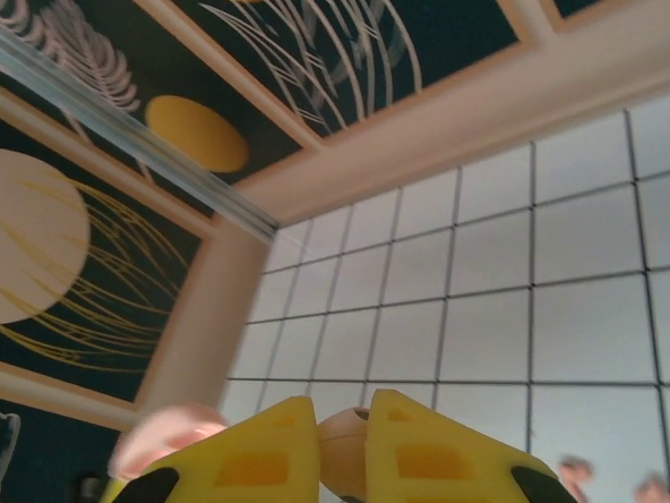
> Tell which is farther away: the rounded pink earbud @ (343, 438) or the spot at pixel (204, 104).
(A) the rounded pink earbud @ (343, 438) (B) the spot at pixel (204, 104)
B
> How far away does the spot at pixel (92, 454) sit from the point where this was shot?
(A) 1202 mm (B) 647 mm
B
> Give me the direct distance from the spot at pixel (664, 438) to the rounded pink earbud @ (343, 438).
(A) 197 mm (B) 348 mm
B
